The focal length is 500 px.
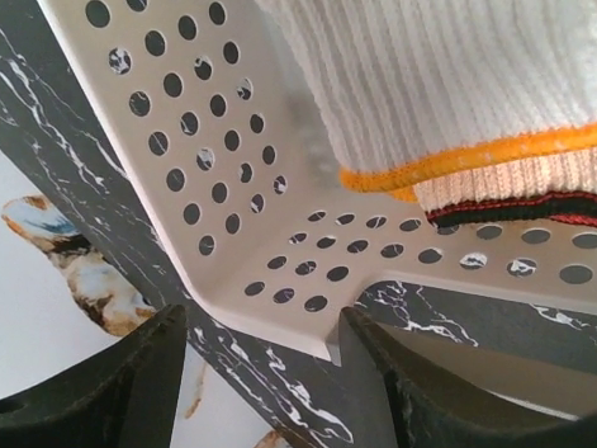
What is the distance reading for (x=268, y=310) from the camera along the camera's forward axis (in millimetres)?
181

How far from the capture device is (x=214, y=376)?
1.725 ft

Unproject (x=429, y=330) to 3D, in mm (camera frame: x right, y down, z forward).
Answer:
(67, 55, 258)

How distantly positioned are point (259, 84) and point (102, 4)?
70mm

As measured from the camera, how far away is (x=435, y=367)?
9.4 cm

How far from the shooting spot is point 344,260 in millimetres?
188

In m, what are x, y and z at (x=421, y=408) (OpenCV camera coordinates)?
(0.017, 0.026, 0.071)

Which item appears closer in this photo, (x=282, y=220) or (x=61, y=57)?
(x=282, y=220)

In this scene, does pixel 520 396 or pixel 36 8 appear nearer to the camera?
pixel 520 396

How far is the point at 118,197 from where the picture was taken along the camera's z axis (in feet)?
1.231

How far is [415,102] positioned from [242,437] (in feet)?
1.513

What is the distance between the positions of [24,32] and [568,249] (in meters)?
0.336

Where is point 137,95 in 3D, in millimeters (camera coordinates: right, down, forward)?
(-54, -43, 165)

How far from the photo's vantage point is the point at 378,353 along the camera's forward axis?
99mm

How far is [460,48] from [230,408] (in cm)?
47.4

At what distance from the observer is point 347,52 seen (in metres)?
0.140

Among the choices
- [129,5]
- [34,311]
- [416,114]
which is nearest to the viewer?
[416,114]

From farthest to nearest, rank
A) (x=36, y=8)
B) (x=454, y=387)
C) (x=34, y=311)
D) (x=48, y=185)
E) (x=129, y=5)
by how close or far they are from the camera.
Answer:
(x=34, y=311) > (x=48, y=185) > (x=36, y=8) > (x=129, y=5) > (x=454, y=387)

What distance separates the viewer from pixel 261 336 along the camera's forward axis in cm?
18.4

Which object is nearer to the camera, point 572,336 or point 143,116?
point 143,116

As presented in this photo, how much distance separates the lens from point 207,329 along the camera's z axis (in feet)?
1.371

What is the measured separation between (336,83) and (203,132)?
6.2 cm

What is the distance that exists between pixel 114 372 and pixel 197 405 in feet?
1.492
